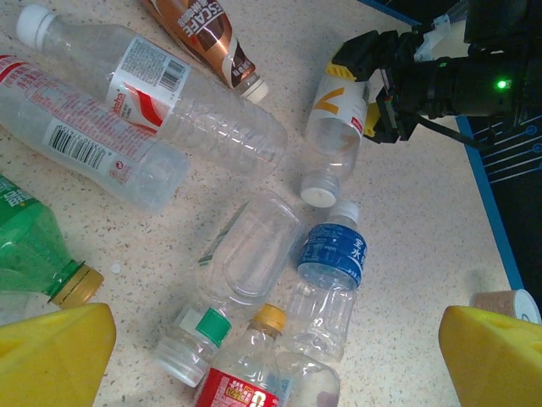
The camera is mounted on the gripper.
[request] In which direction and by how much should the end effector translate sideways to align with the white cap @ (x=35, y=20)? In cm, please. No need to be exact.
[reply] left: 18 centimeters
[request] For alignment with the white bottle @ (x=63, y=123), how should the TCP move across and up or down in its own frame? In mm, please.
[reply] left: 145 millimeters / up: 20 millimeters
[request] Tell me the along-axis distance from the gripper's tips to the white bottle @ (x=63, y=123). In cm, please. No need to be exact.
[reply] about 15 centimeters
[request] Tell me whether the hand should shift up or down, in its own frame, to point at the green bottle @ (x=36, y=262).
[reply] down
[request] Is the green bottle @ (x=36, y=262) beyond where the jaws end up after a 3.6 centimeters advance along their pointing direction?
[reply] yes
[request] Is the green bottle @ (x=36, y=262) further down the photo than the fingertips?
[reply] no
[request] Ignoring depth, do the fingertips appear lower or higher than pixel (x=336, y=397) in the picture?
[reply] higher
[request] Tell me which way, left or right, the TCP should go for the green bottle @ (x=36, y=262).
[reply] left
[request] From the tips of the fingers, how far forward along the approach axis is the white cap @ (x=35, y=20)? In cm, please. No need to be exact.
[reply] about 20 centimeters
